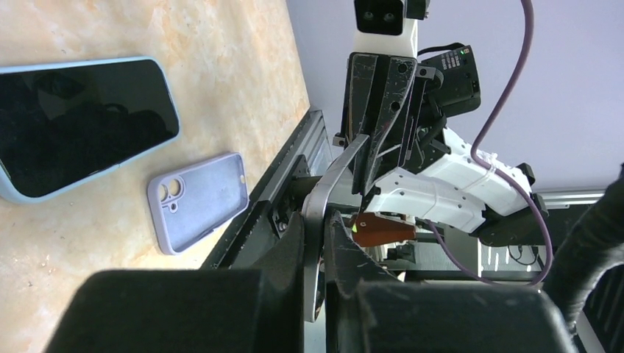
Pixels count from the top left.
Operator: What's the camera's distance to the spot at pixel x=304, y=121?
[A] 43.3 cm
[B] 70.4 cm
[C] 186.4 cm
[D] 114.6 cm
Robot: B
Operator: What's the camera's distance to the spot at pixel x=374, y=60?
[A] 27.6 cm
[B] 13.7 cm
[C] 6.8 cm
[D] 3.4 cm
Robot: A
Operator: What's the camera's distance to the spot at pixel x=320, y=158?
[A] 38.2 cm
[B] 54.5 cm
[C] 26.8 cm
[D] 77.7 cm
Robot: D
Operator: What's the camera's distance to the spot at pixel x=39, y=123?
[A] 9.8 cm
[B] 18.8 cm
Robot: B
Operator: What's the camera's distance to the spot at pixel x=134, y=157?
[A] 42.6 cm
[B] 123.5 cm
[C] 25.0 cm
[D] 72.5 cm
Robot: C
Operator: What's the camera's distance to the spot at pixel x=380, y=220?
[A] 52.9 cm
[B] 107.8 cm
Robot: B
